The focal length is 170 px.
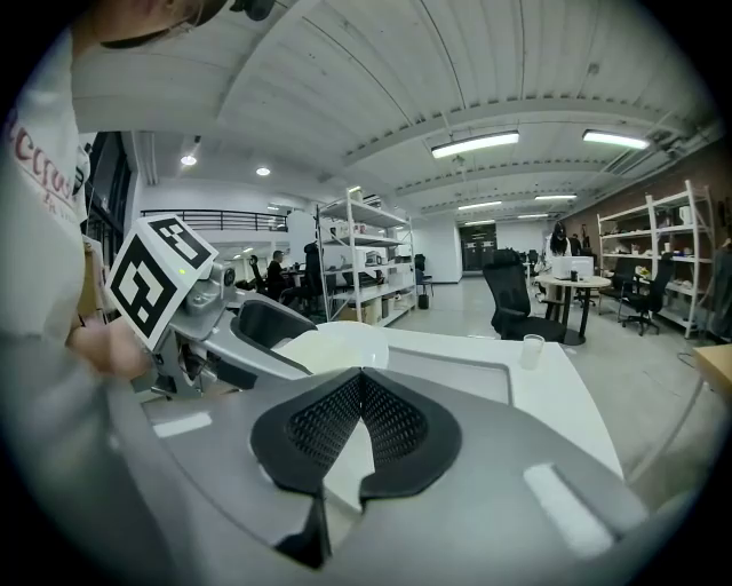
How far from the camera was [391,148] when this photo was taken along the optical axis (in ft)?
5.862

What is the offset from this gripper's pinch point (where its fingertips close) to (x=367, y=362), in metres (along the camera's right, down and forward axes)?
(0.007, 0.016, 0.050)

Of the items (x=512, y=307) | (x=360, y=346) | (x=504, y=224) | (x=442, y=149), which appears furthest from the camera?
(x=504, y=224)

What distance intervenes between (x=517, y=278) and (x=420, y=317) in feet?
5.627

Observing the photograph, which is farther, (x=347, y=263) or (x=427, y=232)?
(x=427, y=232)

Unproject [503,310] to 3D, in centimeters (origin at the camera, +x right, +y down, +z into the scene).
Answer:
(91.7, 14.3, 98.3)

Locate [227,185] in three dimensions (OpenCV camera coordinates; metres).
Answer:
(-5.021, -3.706, 4.611)

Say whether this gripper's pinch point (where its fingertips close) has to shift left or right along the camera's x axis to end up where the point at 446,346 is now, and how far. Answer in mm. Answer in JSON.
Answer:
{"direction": "right", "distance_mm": 240}

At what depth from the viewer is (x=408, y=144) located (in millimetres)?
1968

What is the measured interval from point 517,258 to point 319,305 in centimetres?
245.3

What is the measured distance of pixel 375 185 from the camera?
3.018 meters

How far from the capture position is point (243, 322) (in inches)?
5.92

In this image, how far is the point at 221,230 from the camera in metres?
4.852

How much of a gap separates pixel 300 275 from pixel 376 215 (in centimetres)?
151.7

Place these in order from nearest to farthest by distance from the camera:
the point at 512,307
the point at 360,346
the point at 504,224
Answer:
1. the point at 360,346
2. the point at 512,307
3. the point at 504,224

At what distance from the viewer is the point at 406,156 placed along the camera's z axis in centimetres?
225.7

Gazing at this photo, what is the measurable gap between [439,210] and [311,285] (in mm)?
4378

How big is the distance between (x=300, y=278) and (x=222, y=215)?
199.78 inches

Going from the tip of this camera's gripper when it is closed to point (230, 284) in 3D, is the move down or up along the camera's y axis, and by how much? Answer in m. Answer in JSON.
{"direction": "up", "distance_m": 0.058}

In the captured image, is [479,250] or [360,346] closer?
[360,346]

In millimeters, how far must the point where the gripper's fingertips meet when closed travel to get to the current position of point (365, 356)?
58

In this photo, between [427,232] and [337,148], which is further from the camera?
[427,232]

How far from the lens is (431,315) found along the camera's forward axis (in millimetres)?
2820

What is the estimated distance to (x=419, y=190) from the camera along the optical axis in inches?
128.51

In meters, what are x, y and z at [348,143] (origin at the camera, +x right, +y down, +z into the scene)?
(-0.255, -1.934, 1.884)

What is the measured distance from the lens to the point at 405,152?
216.7 cm

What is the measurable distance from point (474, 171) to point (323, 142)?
2.733 meters
